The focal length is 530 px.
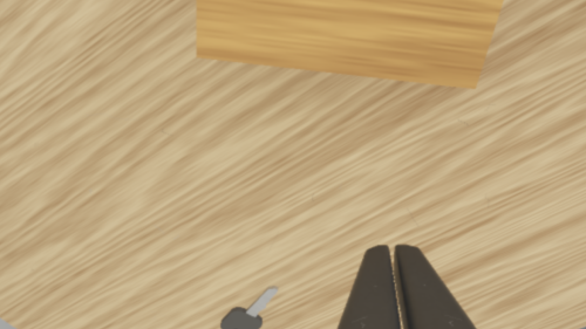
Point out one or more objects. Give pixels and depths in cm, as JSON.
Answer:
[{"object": "key", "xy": [247, 317], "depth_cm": 33.4}, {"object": "block", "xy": [352, 21], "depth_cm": 19.0}]

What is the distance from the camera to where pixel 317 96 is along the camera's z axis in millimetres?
254

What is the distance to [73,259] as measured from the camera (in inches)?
12.40

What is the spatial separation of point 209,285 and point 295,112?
0.130 m

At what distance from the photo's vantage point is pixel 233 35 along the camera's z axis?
0.637 ft

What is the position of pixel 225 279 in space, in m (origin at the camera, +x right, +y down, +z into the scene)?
(-0.041, 0.070, 0.321)

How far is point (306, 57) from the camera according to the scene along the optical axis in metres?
0.198

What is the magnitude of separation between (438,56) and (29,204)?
22.8 cm

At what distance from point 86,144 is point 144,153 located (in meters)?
0.029

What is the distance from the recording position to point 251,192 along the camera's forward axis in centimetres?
28.5

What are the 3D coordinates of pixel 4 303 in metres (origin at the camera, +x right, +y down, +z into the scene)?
(-0.179, 0.087, 0.337)

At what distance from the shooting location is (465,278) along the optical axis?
1.037 ft

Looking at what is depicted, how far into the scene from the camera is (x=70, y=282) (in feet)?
1.068

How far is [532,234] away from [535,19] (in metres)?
0.128

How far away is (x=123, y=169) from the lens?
0.279m
